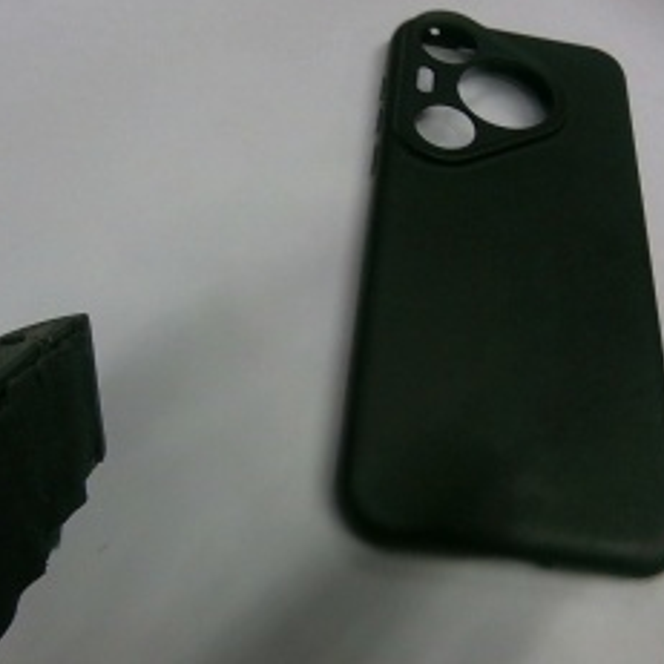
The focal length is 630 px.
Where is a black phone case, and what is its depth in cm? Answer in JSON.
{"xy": [518, 294], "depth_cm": 15.8}
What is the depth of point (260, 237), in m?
0.170
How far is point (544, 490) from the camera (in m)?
0.136
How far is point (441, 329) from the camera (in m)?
0.151
